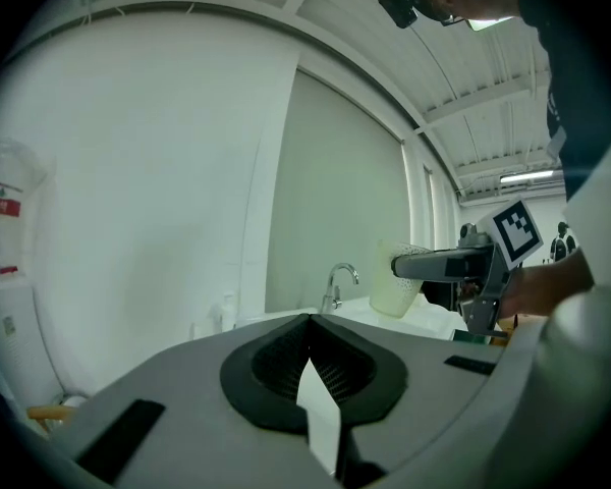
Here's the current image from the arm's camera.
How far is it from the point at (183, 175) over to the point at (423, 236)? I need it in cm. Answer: approx. 189.7 cm
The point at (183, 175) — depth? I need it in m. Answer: approx. 0.414 m
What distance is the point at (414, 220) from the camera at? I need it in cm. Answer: approx. 143.4 cm
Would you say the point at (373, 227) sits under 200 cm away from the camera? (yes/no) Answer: yes
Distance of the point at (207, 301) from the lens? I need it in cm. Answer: approx. 45.3 cm
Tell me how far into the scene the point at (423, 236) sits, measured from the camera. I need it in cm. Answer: approx. 136.2 cm
